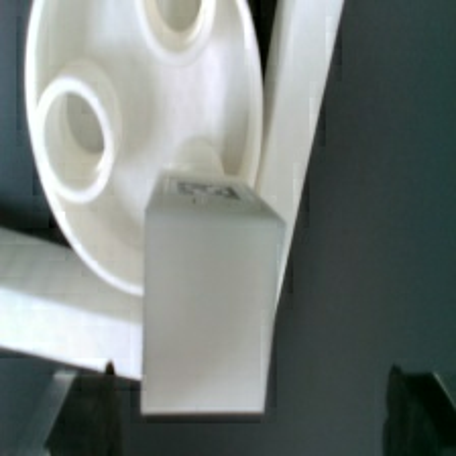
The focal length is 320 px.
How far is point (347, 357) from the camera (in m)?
0.23
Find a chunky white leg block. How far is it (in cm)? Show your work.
Position in the image: (214, 247)
Endpoints: (146, 292), (276, 301)
Span in pixels = sqrt((276 - 146)^2 + (301 - 292)^2) = 130 px
Real span: about 3.5 cm
Distance from the camera = focal length * real span / span in pixels = 320 * 3.5 / 130 = 8.6 cm
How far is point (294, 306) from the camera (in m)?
0.21
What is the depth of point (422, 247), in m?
0.21
